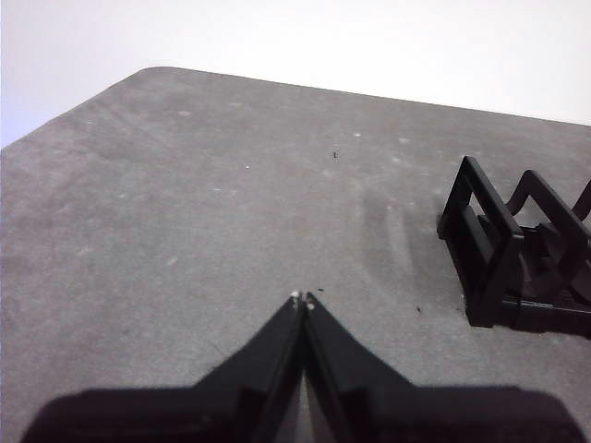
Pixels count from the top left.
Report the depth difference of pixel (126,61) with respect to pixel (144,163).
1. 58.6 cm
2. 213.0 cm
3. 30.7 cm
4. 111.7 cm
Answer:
3
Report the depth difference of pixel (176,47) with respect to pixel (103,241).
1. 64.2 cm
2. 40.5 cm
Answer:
2
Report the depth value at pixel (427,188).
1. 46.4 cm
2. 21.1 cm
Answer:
1
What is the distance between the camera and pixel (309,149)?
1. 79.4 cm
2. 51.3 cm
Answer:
2
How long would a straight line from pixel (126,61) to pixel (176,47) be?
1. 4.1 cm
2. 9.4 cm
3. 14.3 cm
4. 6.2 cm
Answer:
2
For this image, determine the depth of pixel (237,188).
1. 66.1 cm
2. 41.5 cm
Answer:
2
